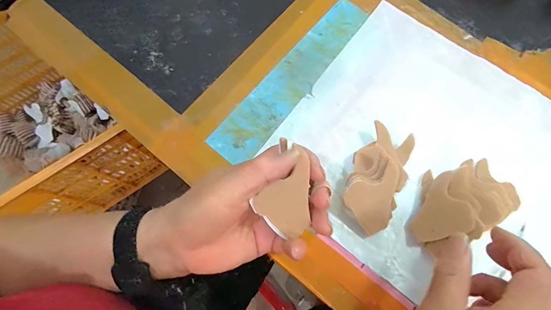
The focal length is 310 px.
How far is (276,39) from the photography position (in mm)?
374

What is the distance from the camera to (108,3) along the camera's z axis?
15.75 inches

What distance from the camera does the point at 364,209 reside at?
298 mm

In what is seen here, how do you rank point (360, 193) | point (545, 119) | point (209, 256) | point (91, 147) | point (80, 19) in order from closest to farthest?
point (209, 256) < point (360, 193) < point (545, 119) < point (80, 19) < point (91, 147)

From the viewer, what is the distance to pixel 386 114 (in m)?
0.345

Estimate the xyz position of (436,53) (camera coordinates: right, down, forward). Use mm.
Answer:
(188, -118, 362)

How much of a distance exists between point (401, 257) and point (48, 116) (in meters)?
0.915

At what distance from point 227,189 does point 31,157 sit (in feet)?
2.789

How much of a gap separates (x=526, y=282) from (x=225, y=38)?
362mm

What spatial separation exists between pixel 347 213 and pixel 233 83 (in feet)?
0.636

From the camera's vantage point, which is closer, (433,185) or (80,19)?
(433,185)

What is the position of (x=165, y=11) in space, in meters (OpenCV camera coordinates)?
(-0.139, -0.181, 0.393)

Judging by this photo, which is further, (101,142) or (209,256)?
(101,142)

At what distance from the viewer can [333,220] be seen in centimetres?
31.2

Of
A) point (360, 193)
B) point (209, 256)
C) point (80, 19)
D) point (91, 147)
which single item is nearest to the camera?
point (209, 256)

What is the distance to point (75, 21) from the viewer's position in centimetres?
39.7

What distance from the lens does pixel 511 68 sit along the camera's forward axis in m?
0.357

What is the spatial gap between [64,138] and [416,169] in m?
0.885

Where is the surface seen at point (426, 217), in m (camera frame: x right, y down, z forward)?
(0.145, 0.060, 0.299)

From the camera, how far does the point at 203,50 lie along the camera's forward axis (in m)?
0.374

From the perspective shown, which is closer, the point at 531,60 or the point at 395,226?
the point at 395,226

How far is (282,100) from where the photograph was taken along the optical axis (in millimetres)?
354

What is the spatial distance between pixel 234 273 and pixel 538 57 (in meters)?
0.477
